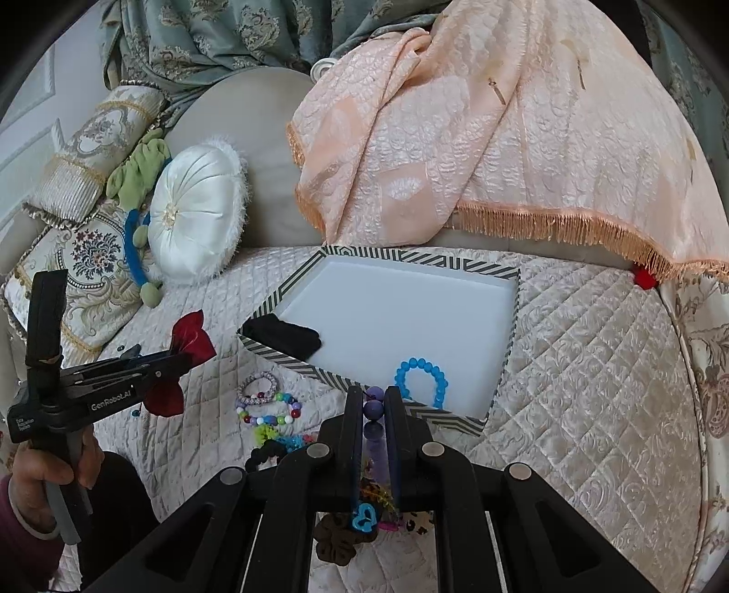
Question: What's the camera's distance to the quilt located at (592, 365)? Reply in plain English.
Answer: The camera is 242mm from the quilt located at (592, 365).

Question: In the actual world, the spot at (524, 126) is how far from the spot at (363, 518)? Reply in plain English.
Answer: Around 508mm, point to point.

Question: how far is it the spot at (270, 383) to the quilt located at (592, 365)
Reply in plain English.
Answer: approx 386mm

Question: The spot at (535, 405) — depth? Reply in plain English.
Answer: Roughly 234mm from the viewpoint.

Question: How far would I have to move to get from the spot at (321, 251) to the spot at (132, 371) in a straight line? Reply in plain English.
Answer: Estimated: 378mm.

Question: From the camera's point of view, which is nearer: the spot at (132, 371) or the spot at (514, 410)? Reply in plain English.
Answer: It looks like the spot at (132, 371) is nearer.

